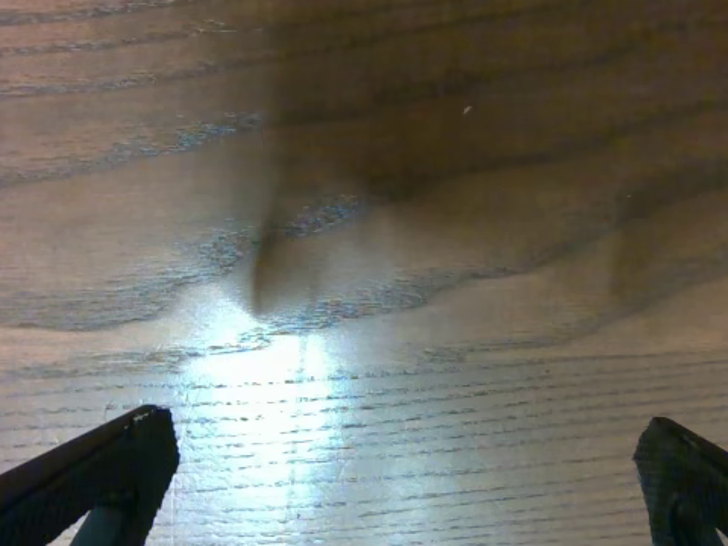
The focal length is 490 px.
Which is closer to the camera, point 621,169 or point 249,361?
point 621,169

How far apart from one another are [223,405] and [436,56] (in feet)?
0.339

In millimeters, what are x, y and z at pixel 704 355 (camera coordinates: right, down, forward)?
(87, 21, 118)

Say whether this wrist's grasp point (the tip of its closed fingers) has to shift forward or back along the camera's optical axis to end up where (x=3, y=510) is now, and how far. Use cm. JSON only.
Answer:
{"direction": "back", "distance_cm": 3.0}

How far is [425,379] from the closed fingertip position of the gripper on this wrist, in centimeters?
3.5

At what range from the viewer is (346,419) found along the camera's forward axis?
13.4cm

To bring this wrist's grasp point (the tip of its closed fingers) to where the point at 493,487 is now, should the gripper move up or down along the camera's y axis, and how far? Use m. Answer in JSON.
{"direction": "down", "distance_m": 0.026}

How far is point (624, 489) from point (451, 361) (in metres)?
0.063

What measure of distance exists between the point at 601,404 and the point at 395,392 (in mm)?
55

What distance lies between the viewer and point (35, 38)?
4.50 inches

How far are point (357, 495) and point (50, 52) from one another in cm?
13.4

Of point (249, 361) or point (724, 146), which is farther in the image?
point (249, 361)

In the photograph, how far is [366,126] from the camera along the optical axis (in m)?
0.112

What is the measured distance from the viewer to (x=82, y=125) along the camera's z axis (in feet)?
0.390

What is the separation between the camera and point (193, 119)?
4.55 inches

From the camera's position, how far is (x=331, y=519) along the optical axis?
143 mm

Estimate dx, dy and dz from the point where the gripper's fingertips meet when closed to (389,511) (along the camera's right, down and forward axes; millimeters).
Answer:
(0, 34, 46)

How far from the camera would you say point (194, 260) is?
12.5 cm

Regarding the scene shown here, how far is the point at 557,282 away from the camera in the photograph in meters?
0.117

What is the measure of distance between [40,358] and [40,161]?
0.053 meters

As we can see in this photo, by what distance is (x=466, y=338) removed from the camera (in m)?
0.124

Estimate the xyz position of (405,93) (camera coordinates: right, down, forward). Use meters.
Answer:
(0.010, -0.040, 0.109)

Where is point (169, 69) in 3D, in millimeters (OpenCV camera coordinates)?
(-43, -46, 113)

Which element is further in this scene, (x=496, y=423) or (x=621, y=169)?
(x=496, y=423)

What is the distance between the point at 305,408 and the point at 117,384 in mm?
51
